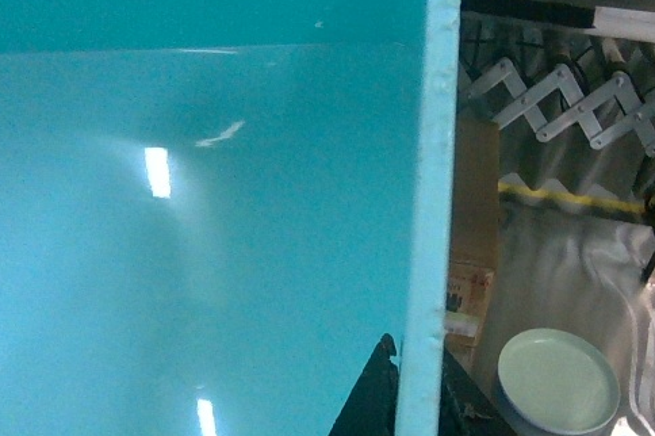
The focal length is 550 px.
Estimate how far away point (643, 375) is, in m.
0.87
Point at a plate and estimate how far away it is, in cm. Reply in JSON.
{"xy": [560, 385], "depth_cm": 84.6}
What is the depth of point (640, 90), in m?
1.10
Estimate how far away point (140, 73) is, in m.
0.18
